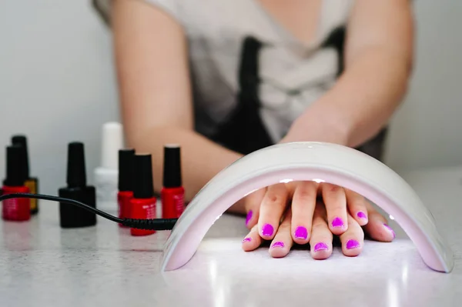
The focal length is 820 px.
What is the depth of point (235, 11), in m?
0.98
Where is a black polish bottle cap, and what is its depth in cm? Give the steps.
Position in the image: (143, 177)
Edges: (142, 154), (143, 198)
Size in pixels = √((143 − 142)² + (198 − 154)²) = 44 px
Actual size ≈ 3.7 cm
Depth = focal length × actual size / size in pixels = 820 × 3.7 / 44 = 69.0 cm
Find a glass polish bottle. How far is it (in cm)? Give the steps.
Position in the image: (77, 191)
Edges: (75, 141), (78, 227)
Size in pixels = √((78 − 75)² + (227 − 141)²) = 86 px
Actual size ≈ 7.6 cm
Depth = focal length × actual size / size in pixels = 820 × 7.6 / 86 = 72.5 cm
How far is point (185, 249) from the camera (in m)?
0.57
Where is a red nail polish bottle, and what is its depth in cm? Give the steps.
Position in the image: (142, 193)
Edges: (142, 235), (143, 155)
Size in pixels = √((143 − 142)² + (235 − 155)²) = 80 px
Actual size ≈ 6.8 cm
Depth = focal length × actual size / size in pixels = 820 × 6.8 / 80 = 69.7 cm
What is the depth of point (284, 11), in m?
1.01
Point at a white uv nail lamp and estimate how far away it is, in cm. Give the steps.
Position in the image: (299, 170)
Edges: (195, 195), (417, 195)
Size in pixels = 417 − 195 = 222 px
Actual size ≈ 15.0 cm
Depth = focal length × actual size / size in pixels = 820 × 15.0 / 222 = 55.4 cm
